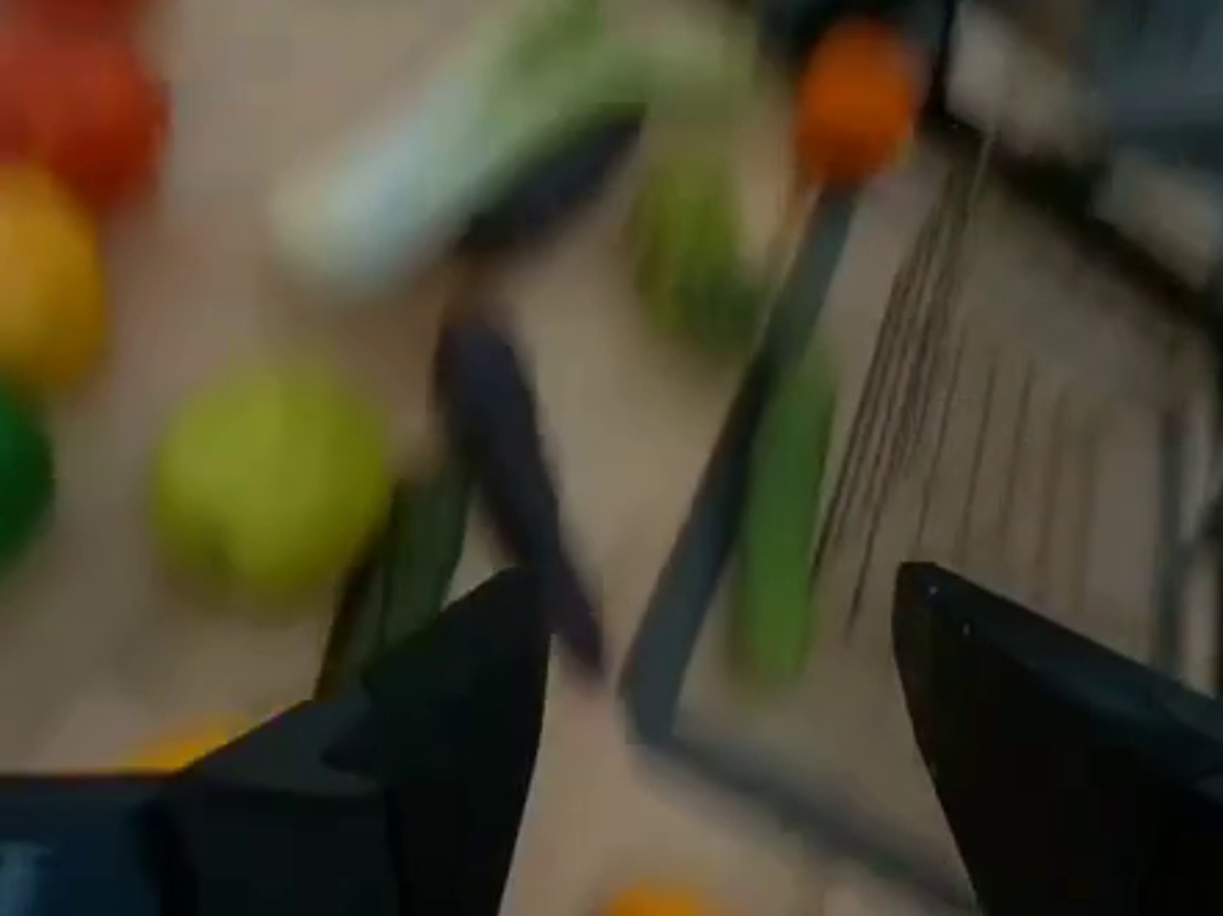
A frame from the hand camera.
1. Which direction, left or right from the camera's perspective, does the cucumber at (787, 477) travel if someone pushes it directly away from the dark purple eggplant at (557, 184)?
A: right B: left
A
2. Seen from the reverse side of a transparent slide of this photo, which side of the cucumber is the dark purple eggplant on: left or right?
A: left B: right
B
